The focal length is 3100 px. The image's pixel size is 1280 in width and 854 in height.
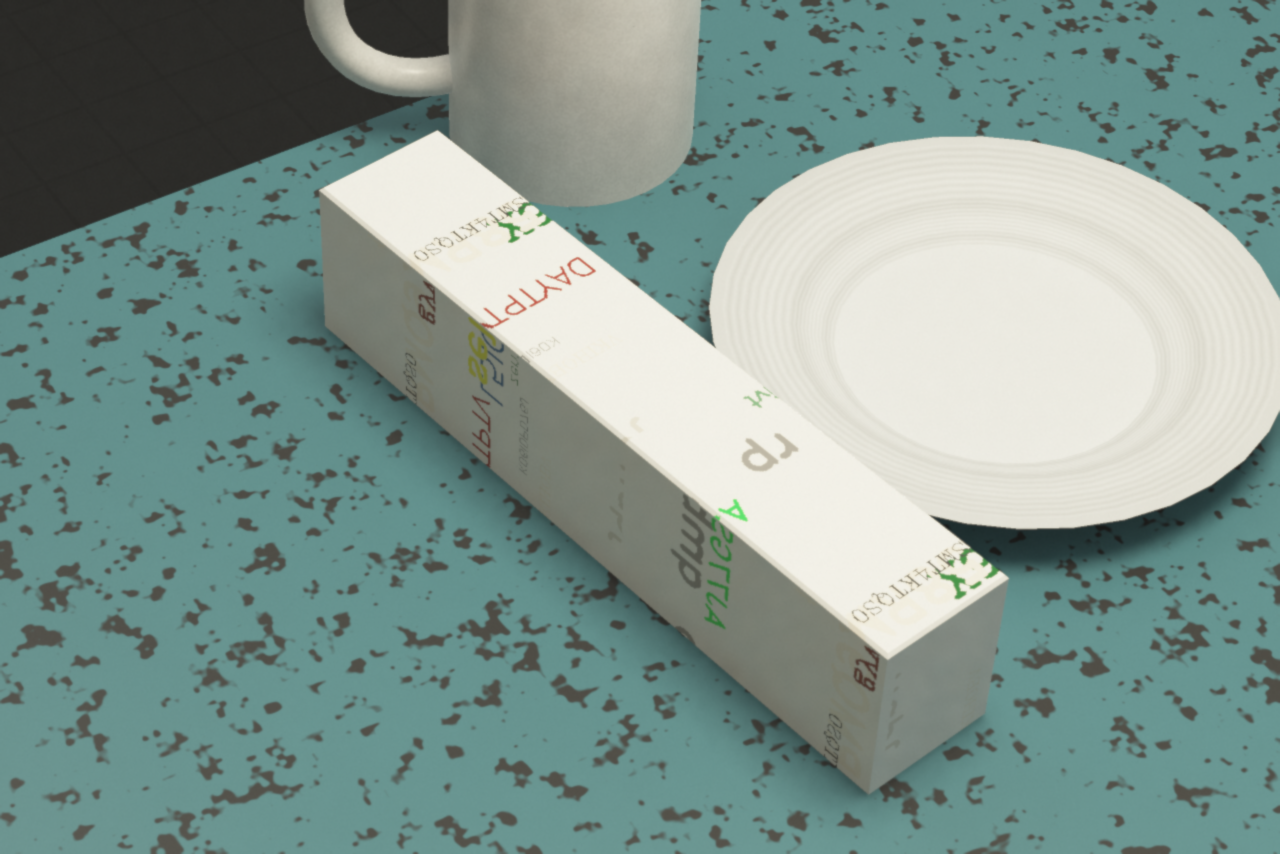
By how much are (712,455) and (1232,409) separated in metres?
0.142

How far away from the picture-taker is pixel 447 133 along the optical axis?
2.700 feet

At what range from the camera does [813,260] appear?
77.6 centimetres

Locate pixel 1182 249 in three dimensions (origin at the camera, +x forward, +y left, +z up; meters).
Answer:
(0.782, -0.137, 0.045)

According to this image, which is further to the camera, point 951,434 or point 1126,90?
point 1126,90

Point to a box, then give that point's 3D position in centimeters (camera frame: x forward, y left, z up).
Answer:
(663, 460), at (67.3, -0.5, -0.7)

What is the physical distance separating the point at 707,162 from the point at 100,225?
6.26 inches

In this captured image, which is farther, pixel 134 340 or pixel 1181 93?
pixel 1181 93

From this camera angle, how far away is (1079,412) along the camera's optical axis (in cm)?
74.9

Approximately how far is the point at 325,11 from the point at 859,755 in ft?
0.813

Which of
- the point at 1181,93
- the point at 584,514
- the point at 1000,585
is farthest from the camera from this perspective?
the point at 1181,93

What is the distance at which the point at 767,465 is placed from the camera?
0.673 m

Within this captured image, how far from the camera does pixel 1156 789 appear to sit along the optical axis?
0.671 m

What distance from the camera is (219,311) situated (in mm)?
769

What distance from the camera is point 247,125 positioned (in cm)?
195.6

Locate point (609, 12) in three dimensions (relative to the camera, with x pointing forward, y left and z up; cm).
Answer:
(76.1, 0.7, 10.2)

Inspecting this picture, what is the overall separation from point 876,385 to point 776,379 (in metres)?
0.027

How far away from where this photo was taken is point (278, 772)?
0.665 metres
